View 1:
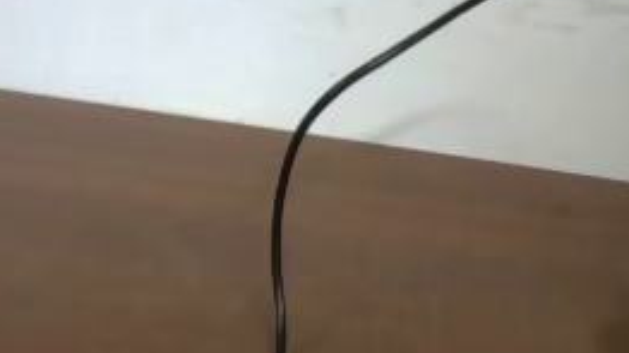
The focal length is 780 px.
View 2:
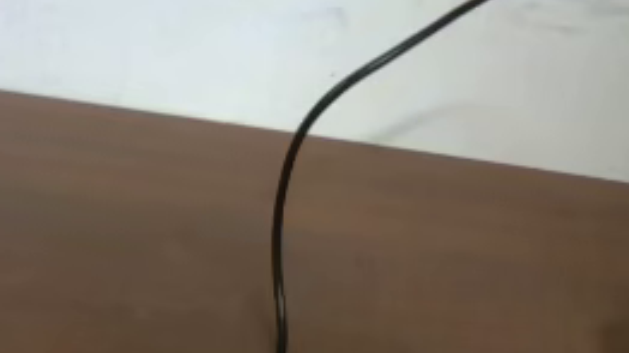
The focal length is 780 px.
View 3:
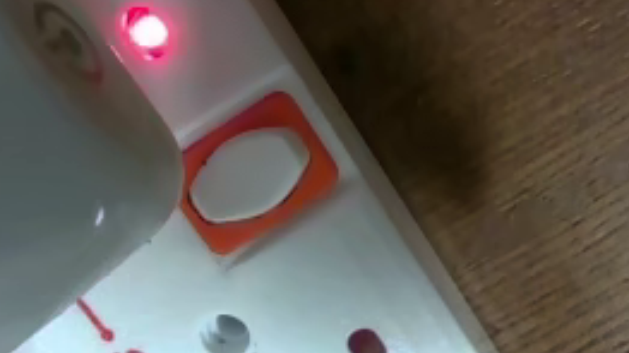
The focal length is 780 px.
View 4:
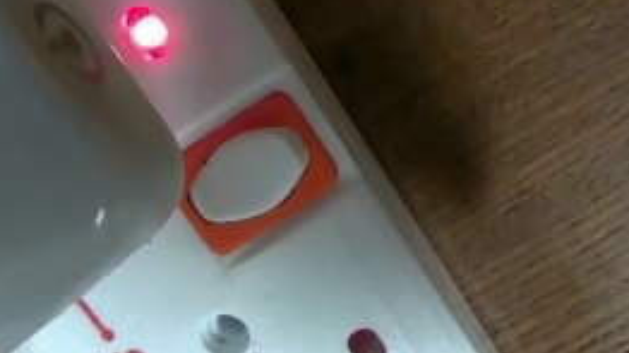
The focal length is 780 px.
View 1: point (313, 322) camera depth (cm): 41.0
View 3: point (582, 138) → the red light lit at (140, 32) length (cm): 7.3
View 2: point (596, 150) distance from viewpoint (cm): 59.6
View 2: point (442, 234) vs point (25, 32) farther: point (25, 32)
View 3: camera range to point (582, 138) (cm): 13.1
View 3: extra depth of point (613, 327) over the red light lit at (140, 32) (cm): 2.8
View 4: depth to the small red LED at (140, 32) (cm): 11.1
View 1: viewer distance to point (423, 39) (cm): 58.5
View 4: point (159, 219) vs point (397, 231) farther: point (397, 231)
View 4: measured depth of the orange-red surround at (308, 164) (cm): 11.6
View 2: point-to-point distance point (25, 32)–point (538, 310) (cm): 44.4
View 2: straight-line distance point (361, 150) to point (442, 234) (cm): 13.4
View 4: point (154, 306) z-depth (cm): 11.9
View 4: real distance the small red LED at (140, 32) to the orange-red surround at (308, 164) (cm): 2.8
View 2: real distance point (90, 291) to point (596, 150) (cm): 38.7
